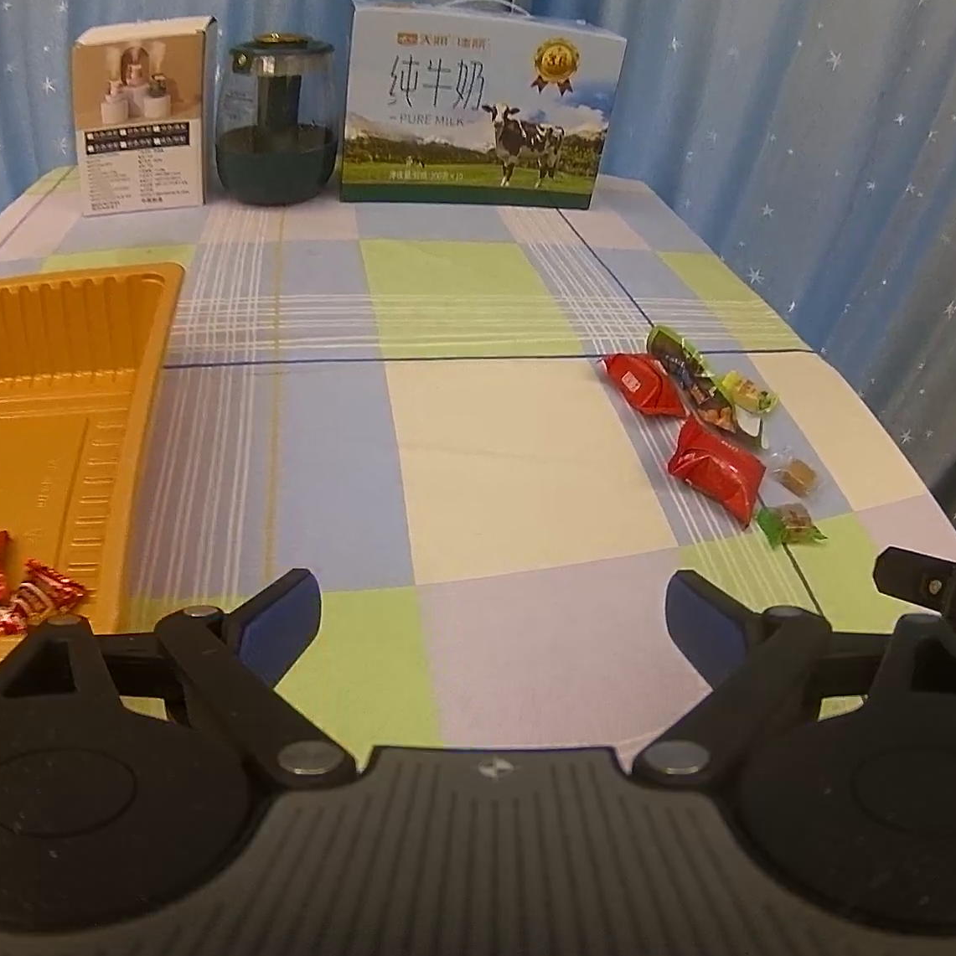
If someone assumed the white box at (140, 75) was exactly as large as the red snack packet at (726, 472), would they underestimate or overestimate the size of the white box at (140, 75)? underestimate
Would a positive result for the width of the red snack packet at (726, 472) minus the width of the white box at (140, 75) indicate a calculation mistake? yes
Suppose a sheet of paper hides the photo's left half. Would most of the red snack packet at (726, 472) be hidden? no
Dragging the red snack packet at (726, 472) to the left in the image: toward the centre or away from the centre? toward the centre
